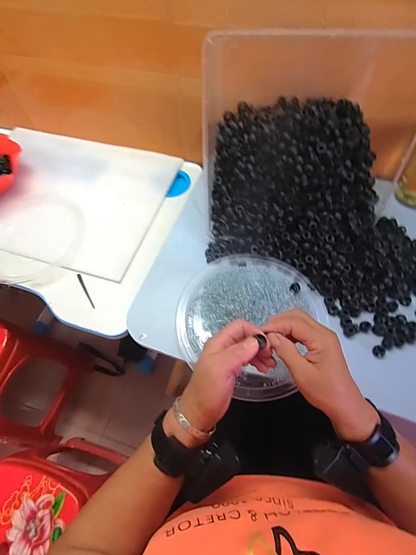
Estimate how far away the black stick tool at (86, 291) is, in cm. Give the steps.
Edge pixels: (77, 273), (93, 309)
Actual size across the view ≈ 7.8 cm
Size in the image = √((93 - 77)² + (309 - 273)²) = 39 px
Focal length ≈ 300 px
Depth = focal length × actual size / size in the image = 300 × 7.8 / 39 = 60.0 cm
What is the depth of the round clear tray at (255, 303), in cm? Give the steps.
Edge pixels: (175, 322), (329, 322)
Actual size across the view ≈ 24.8 cm
Size in the image = 329 - 175 = 154 px
Depth = focal length × actual size / size in the image = 300 × 24.8 / 154 = 48.3 cm
